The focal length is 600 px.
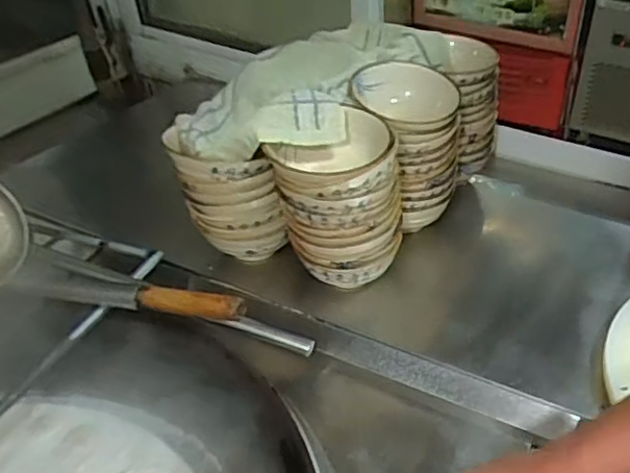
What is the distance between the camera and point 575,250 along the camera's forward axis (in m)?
1.02

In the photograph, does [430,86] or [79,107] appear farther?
[79,107]

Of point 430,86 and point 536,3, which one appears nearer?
point 430,86

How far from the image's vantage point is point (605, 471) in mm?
428

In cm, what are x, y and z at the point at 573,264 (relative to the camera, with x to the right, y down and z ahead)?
(45.9, 4.7, 99.7)

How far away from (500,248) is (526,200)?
11.8 centimetres

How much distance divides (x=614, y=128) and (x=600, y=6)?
618mm

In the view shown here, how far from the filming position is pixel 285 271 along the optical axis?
0.98 metres

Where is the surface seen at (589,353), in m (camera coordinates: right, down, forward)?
(0.390, 0.165, 0.779)

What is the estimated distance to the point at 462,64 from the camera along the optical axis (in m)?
1.11

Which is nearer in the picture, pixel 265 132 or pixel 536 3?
pixel 265 132

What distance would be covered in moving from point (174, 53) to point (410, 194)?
93.5 cm

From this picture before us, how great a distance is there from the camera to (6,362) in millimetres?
866

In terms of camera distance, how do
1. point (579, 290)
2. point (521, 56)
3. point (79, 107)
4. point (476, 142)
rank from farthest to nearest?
1. point (521, 56)
2. point (79, 107)
3. point (476, 142)
4. point (579, 290)

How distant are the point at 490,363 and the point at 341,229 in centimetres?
27.8

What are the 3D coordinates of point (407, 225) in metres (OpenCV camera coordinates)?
(0.160, -0.017, 0.999)

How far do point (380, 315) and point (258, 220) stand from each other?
0.23m

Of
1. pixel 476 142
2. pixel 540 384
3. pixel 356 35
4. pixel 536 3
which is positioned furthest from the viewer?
pixel 536 3

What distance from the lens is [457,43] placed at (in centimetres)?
107.2

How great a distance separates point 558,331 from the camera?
0.83m

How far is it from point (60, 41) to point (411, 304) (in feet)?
3.38

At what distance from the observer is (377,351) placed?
2.729 feet

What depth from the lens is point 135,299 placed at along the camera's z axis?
854 mm
